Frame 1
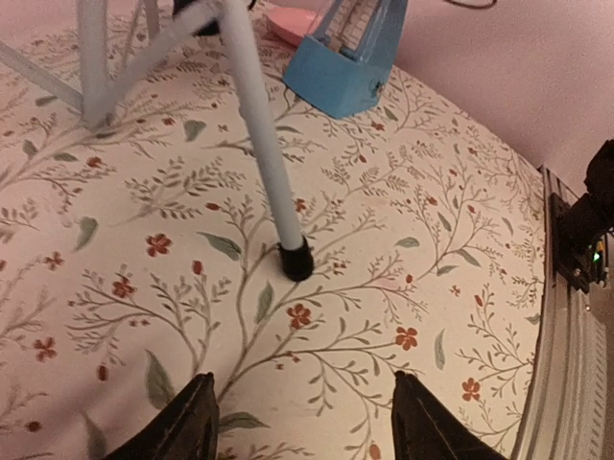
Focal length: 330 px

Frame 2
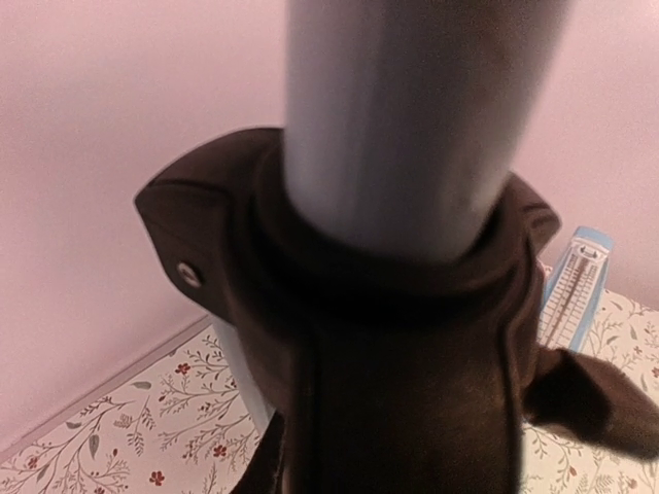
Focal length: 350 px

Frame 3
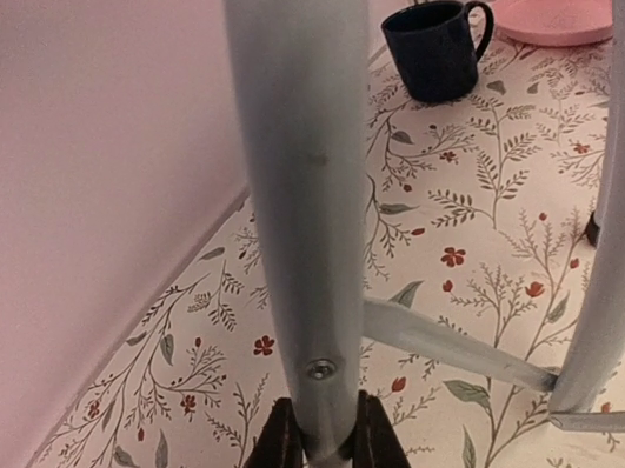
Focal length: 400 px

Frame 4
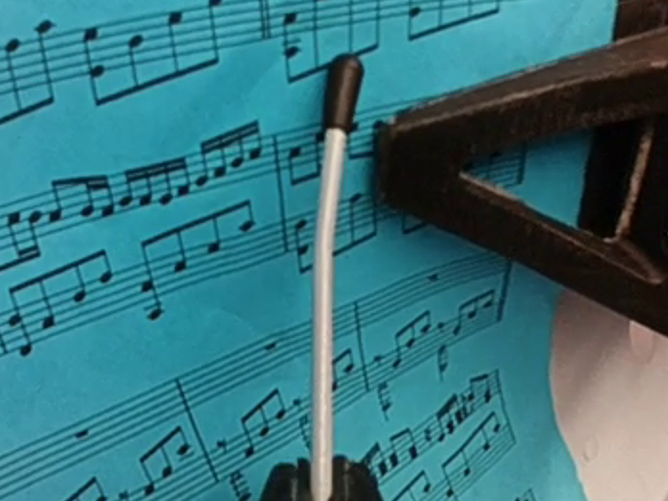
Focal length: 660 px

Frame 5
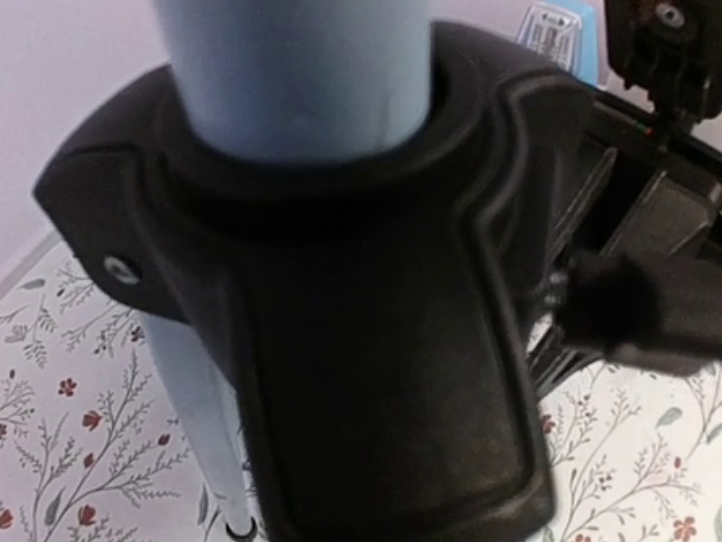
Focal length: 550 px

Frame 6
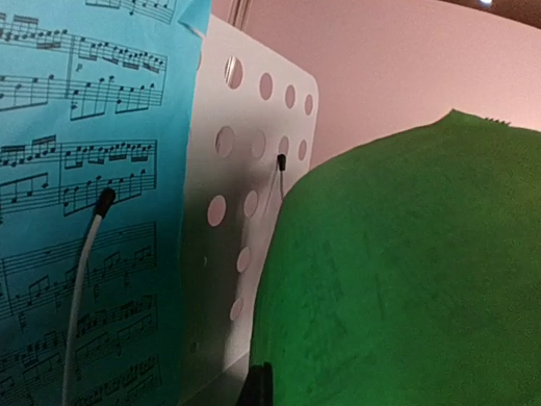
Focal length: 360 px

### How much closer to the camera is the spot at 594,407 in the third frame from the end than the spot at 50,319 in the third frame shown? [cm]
10.9 cm

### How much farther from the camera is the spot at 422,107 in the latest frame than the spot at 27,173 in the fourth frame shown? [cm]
54.9 cm

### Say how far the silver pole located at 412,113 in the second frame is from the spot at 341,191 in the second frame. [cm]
1.8 cm

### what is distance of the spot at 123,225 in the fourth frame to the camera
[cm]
9.4 cm

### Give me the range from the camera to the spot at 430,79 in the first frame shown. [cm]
56.0 cm

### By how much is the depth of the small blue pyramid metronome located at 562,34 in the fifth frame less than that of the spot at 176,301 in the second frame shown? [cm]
11.6 cm

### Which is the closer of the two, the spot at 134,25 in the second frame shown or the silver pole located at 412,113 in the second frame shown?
the silver pole located at 412,113 in the second frame shown

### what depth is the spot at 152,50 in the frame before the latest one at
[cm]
54.6 cm

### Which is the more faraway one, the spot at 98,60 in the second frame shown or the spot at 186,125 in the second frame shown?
the spot at 186,125 in the second frame shown

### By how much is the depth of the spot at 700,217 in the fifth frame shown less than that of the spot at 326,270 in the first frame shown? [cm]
7.9 cm

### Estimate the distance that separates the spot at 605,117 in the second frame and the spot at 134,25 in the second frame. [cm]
63.4 cm

